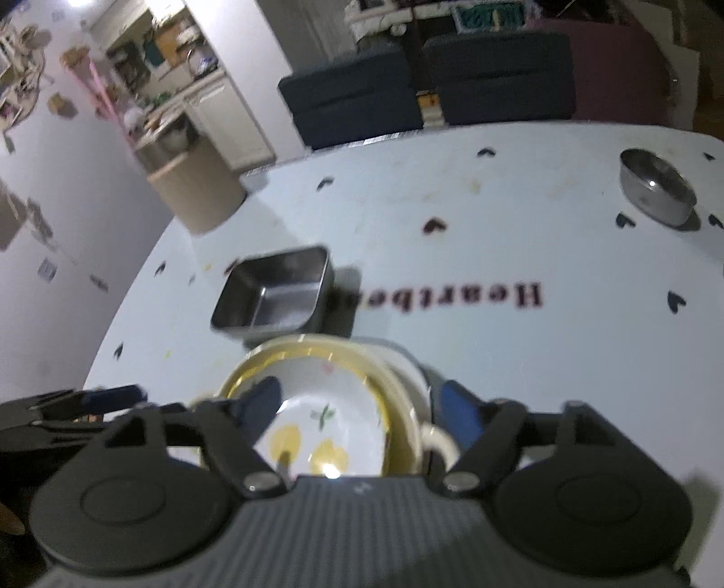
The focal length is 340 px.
[request] Could you estimate how far the surface at x=207, y=299 is from the camera, in metres?
[reply] It's roughly 0.449 m from the lens.
[request] Could you estimate how far the surface at x=221, y=125 is from the camera, in metres?
[reply] It's roughly 2.155 m from the lens.
[request] Could you estimate how far the surface at x=292, y=115 is from the camera, in metres?
[reply] It's roughly 0.865 m from the lens.
[request] Could you estimate how far the surface at x=522, y=322 is from the camera, in metres?
[reply] It's roughly 0.278 m from the lens.
[request] Could you estimate how far the surface at x=166, y=165 is from the camera, in metres?
[reply] It's roughly 0.433 m from the lens.
[request] Could you estimate how far the surface at x=374, y=46 is from the camera, in metres?
[reply] It's roughly 1.567 m from the lens.
[request] Depth to the surface at x=561, y=164, please. (in metres)
[reply] 0.375 m, roughly.
